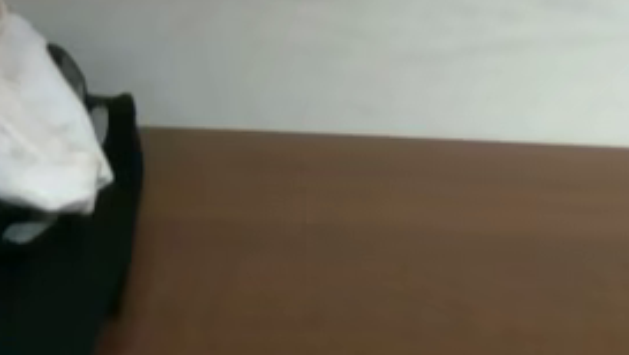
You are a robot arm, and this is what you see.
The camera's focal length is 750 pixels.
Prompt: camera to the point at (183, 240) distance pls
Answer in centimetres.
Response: 48.9

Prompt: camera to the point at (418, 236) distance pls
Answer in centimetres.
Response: 48.8

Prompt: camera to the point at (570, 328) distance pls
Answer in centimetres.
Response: 39.4

